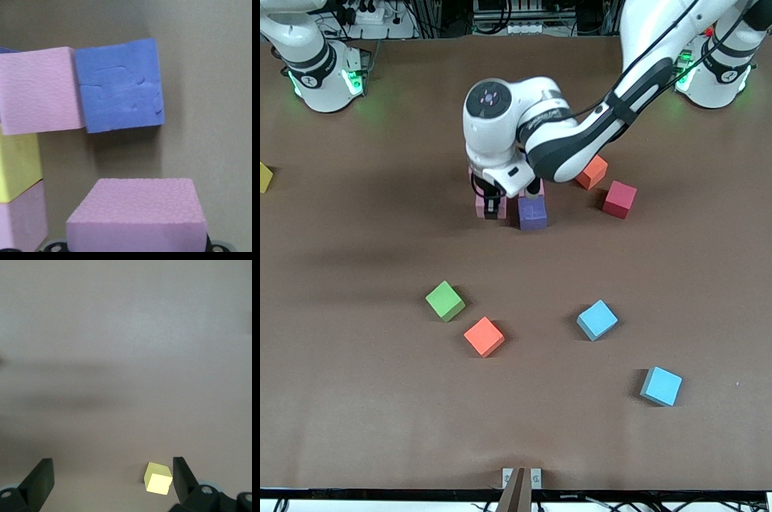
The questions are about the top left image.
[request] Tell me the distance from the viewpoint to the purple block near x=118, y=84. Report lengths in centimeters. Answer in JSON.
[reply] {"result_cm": 18.7}
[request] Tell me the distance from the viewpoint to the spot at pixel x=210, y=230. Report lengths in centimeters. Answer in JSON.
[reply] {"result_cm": 25.1}
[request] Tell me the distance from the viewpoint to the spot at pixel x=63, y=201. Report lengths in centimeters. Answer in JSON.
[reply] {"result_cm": 27.0}
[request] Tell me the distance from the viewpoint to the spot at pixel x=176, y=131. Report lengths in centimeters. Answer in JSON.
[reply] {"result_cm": 24.2}
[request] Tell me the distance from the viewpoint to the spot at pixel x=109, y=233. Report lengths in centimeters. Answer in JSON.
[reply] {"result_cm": 10.8}
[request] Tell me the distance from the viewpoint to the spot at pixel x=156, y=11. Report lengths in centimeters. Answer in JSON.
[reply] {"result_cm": 23.0}
